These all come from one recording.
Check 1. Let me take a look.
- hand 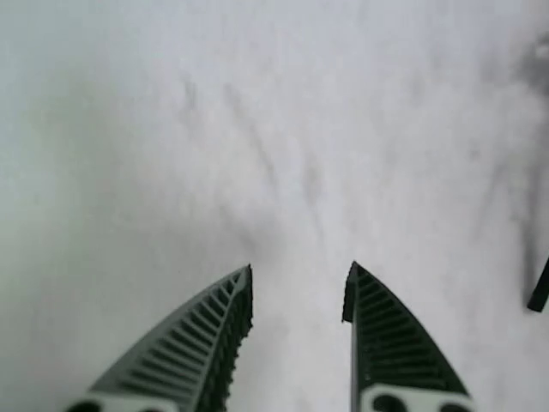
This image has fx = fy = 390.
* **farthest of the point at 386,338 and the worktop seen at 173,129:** worktop seen at 173,129
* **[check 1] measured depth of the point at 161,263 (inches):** 6.3
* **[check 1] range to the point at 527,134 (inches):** 5.8
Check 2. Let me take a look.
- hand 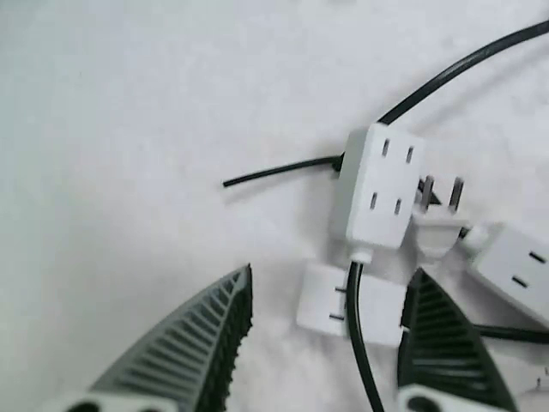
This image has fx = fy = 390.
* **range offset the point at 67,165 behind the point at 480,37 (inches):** 1.4
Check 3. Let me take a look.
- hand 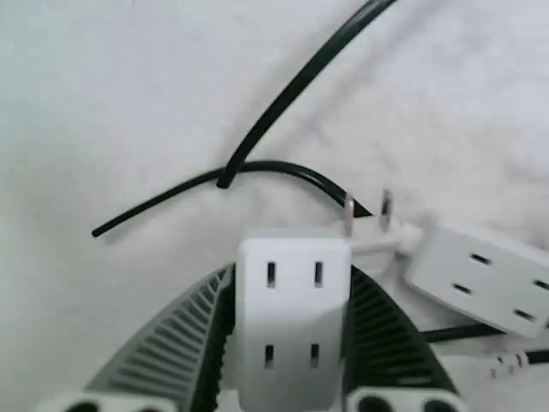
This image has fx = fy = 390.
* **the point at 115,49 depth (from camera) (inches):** 4.5
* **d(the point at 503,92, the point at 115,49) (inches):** 4.4
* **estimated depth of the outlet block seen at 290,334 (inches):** 4.0
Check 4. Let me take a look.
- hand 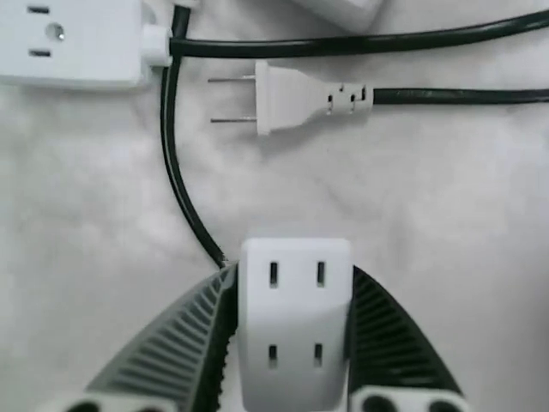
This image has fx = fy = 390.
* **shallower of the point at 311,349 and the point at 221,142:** point at 311,349
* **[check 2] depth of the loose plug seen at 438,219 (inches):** 6.1
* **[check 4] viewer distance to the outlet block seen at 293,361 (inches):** 4.1
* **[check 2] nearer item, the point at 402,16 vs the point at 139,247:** point at 402,16
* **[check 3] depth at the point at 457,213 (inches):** 4.9
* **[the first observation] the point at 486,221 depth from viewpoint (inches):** 5.8
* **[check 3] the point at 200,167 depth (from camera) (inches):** 4.9
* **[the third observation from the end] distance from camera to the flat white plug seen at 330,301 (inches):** 6.4
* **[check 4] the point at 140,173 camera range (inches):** 5.3
